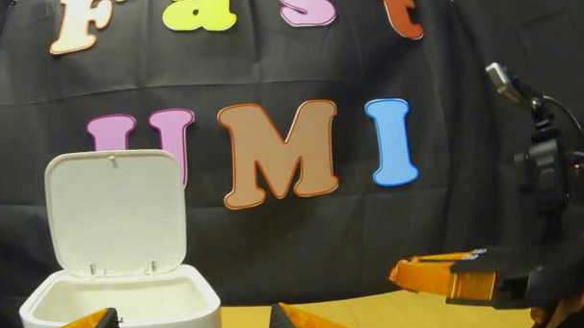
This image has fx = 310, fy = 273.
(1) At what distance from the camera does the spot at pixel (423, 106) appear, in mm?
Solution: The depth is 864 millimetres.
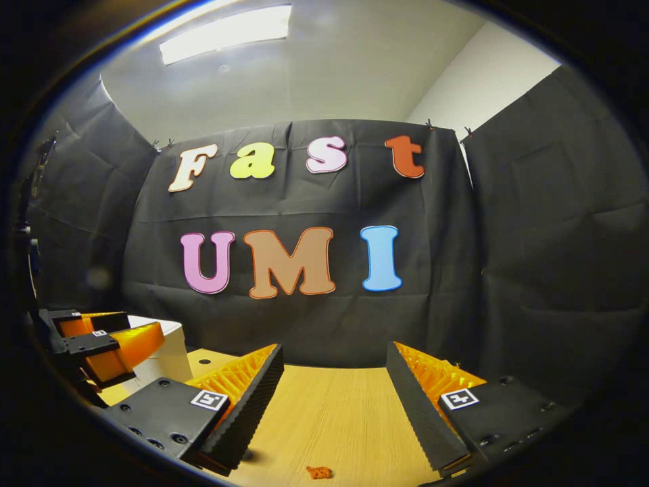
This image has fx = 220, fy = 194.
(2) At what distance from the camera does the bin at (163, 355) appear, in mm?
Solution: The depth is 293 millimetres.
